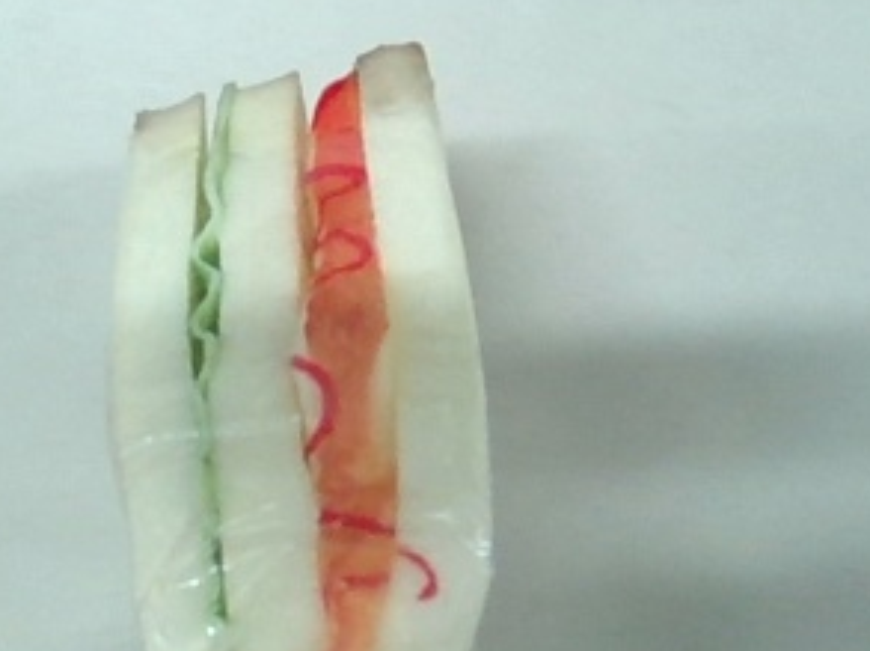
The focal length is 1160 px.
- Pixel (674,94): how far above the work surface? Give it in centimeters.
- Approx. 0.0 cm
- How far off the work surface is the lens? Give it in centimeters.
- Approx. 25.4 cm
